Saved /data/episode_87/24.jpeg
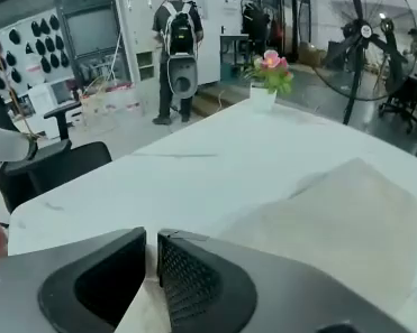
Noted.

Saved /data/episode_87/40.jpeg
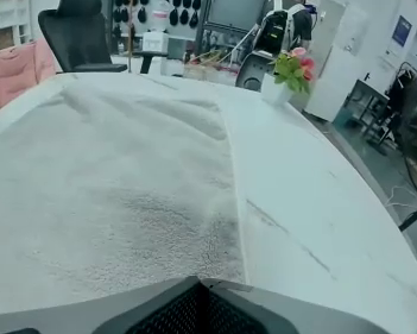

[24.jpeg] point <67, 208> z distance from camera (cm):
19
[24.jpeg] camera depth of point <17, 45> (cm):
110
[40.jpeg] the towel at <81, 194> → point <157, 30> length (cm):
307
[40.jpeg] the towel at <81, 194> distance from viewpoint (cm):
13
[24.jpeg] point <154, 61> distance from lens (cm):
206
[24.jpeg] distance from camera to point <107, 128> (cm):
203
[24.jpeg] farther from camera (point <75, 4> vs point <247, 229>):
point <75, 4>
